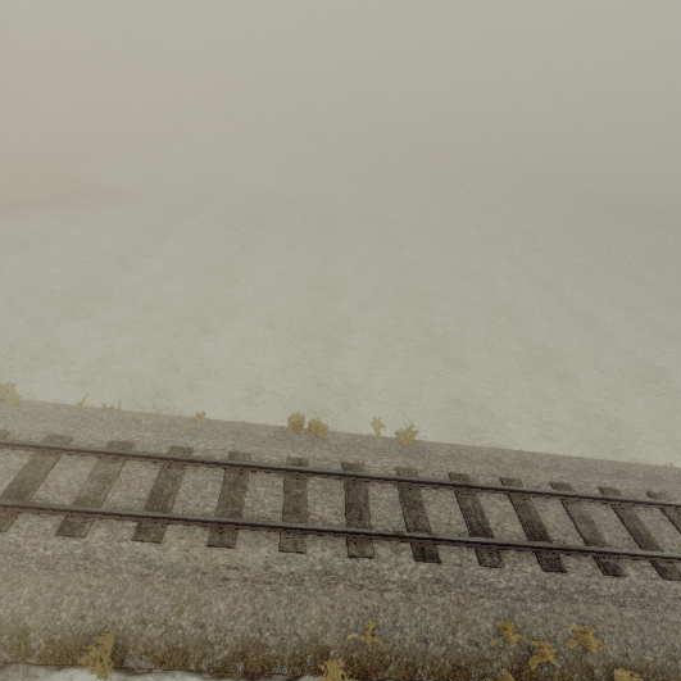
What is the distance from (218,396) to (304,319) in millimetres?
6865

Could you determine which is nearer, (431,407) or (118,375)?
(118,375)

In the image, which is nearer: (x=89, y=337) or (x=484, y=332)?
(x=89, y=337)

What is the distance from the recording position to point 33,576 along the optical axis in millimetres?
6917

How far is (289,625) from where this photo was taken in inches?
279

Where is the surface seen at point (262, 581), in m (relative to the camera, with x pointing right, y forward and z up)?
(-1.50, 7.56, -4.59)

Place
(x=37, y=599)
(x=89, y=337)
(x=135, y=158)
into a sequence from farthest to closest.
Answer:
(x=135, y=158)
(x=89, y=337)
(x=37, y=599)

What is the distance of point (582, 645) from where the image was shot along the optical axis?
7758 mm

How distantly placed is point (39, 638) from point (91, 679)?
110 cm

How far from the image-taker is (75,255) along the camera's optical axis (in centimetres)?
2025

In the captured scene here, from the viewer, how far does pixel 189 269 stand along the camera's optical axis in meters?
21.4

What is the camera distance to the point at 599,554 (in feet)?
30.3

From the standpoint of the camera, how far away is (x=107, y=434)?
385 inches

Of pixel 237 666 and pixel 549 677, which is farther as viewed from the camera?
pixel 549 677

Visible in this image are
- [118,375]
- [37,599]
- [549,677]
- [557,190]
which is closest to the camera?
[37,599]

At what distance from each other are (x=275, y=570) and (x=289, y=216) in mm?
29053
